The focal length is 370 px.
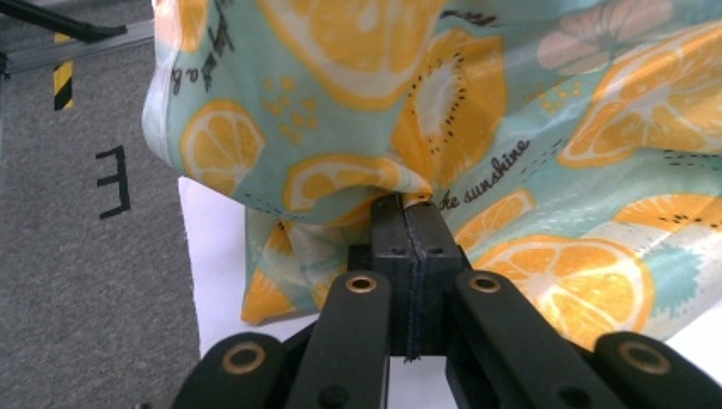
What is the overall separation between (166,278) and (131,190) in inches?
10.16

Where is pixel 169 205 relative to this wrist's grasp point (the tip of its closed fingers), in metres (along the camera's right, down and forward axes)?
(-0.462, -0.006, 0.752)

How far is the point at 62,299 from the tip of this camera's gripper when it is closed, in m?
0.936

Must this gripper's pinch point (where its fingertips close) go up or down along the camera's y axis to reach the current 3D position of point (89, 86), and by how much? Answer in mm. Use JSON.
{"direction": "up", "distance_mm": 344}

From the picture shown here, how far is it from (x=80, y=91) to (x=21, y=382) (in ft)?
2.467

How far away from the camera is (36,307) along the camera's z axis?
76.2cm

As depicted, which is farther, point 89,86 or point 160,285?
point 89,86

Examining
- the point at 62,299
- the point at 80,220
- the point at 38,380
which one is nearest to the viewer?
the point at 38,380

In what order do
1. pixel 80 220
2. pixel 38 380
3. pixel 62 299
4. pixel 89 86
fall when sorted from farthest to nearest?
pixel 89 86 → pixel 80 220 → pixel 62 299 → pixel 38 380

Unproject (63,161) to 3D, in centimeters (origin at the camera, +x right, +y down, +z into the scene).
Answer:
(-75.6, -11.1, 92.9)

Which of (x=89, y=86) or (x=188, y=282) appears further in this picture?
(x=89, y=86)

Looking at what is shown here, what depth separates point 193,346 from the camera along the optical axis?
716 mm

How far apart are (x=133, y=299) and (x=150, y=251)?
0.347 feet

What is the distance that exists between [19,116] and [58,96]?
0.108 metres

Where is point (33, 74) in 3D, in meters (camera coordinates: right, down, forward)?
(-0.955, -0.379, 1.066)

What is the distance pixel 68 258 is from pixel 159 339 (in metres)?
0.302

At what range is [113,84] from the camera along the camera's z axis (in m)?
1.041

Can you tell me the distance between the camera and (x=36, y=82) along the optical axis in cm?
105.0

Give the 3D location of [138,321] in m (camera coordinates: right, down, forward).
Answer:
(-0.453, 0.237, 0.744)

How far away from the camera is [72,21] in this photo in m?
1.039

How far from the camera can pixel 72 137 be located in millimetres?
961

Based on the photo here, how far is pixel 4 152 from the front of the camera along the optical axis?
94.3cm

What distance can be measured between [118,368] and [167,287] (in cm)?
16.9

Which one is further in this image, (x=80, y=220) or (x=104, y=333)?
(x=80, y=220)

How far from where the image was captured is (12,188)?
0.894 meters

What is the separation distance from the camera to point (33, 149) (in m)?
0.947
